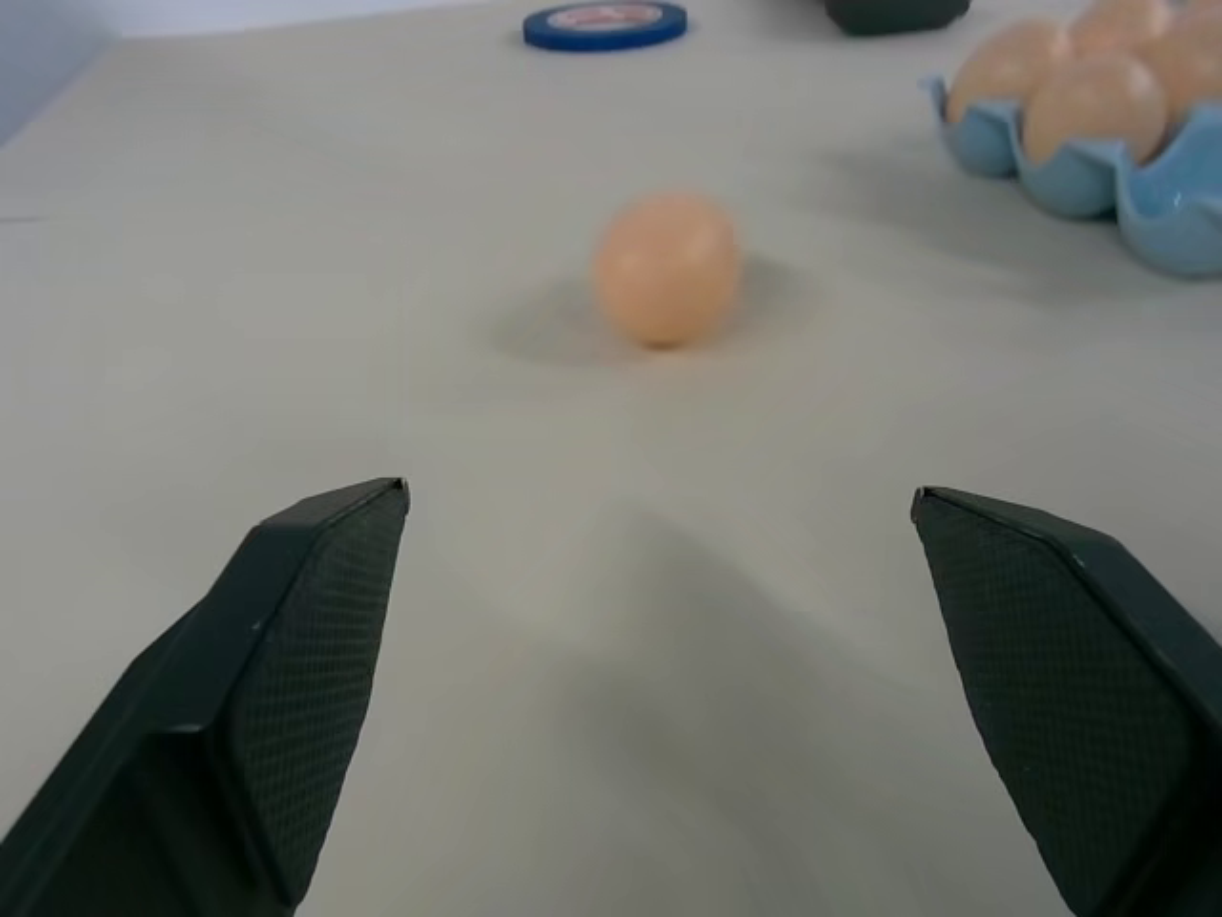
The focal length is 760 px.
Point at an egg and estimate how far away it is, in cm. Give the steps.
Pixel: (667, 268)
Edges: (667, 195), (667, 348)
Size in the image = 348 − 195 = 153 px
True size ≈ 4.2 cm
Depth = focal length × true size / size in the image = 760 × 4.2 / 153 = 20.9 cm
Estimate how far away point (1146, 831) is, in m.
0.061
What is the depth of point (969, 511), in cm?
8.9
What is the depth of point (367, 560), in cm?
8.6
